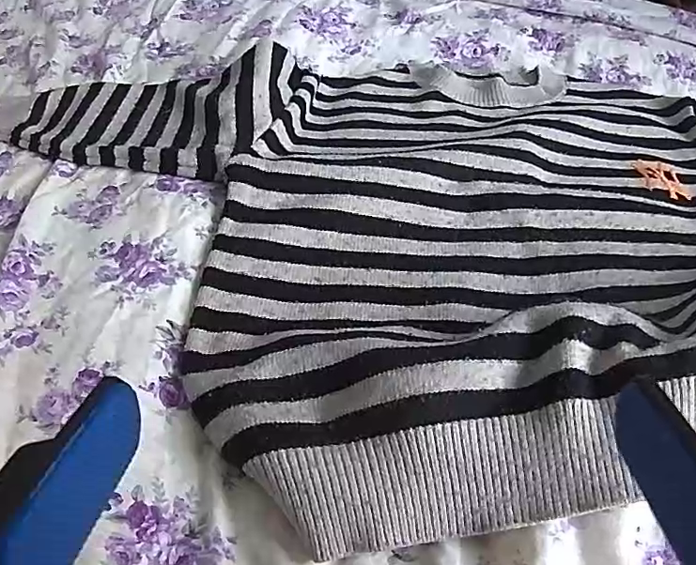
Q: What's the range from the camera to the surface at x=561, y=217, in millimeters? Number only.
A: 376
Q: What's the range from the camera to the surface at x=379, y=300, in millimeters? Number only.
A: 331
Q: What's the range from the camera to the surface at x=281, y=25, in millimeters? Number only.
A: 570
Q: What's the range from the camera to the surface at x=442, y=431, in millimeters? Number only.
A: 247
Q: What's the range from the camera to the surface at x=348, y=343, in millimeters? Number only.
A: 292
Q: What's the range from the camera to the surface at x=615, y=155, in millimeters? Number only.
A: 441
